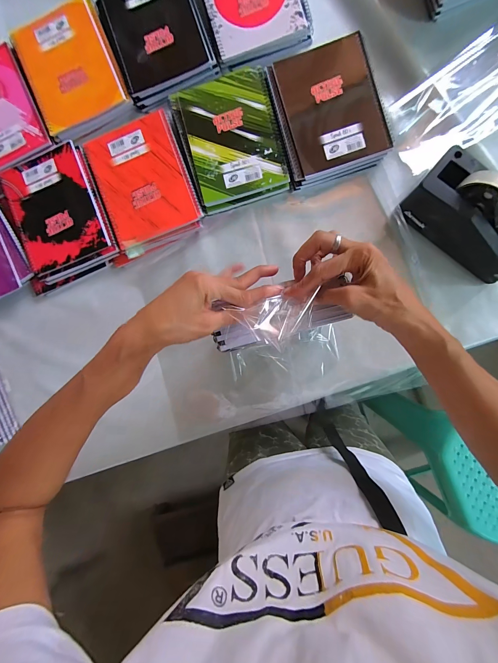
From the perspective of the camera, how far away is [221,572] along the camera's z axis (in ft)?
0.76

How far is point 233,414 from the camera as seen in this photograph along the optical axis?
495mm

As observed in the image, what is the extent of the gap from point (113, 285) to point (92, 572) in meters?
1.66

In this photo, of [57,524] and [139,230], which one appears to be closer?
[139,230]

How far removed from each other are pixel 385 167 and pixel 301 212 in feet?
0.50

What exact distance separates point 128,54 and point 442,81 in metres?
0.53

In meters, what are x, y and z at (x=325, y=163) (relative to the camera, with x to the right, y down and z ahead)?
(0.126, -0.278, 0.460)

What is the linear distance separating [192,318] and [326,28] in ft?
1.95

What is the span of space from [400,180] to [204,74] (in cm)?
38.7

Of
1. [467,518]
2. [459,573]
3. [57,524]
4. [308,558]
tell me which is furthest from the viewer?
[57,524]

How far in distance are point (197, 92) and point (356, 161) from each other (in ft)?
0.97

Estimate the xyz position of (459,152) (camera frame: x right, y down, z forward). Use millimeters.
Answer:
(293, -250, 387)

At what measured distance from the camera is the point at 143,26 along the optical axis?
1.583 ft

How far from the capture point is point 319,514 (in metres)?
0.34

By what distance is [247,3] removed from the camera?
18.34 inches

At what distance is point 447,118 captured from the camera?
17.85 inches

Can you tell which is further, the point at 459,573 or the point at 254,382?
the point at 254,382

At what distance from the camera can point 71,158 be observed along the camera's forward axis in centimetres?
49.0

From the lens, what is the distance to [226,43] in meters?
0.47

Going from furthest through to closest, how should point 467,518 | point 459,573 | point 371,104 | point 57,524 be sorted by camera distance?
1. point 57,524
2. point 467,518
3. point 371,104
4. point 459,573

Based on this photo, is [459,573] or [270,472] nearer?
[459,573]

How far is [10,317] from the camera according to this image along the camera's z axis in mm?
540

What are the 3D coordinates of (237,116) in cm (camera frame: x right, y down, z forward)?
(-1.9, -36.4, 46.9)
